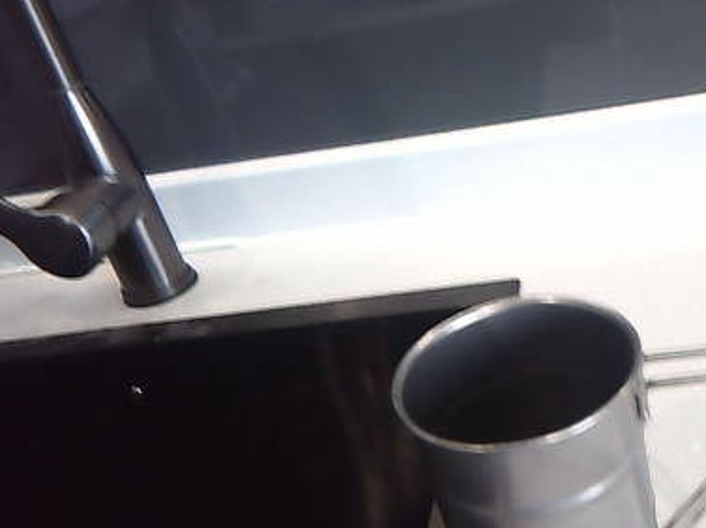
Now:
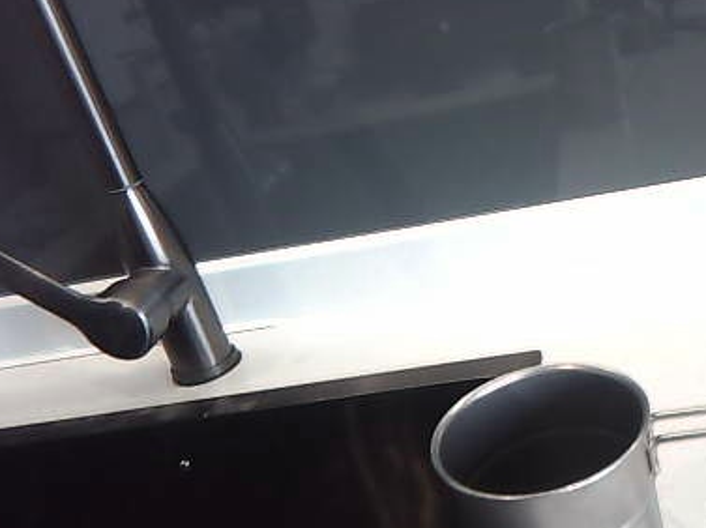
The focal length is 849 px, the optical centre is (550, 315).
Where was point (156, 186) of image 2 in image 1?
[108, 94]
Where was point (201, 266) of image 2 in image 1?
[153, 179]
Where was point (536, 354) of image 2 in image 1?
[513, 284]
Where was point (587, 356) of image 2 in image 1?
[570, 286]
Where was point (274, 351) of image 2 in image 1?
[233, 272]
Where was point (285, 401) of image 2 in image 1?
[245, 327]
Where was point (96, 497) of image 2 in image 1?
[44, 424]
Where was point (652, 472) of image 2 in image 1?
[641, 419]
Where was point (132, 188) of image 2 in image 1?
[73, 92]
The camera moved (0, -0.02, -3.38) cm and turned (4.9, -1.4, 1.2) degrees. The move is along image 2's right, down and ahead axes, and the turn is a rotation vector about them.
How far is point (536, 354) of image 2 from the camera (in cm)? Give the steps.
Match in image 1: (513, 284)
Lens distortion: small
With the camera's turn undone = (513, 284) rotated by (-4.9, 1.4, -1.2) degrees = (534, 357)
Parallax in y = 357 − 354 = 3 px, too small to triangulate
Depth by eye ≈ 53.4 cm
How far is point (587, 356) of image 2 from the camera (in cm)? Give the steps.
Match in image 1: (570, 286)
Lens distortion: small
With the camera's turn undone = (570, 286) rotated by (-4.9, 1.4, -1.2) degrees = (591, 358)
Parallax in x = 591 − 587 = 4 px, too small to triangulate
Depth by eye ≈ 52.7 cm
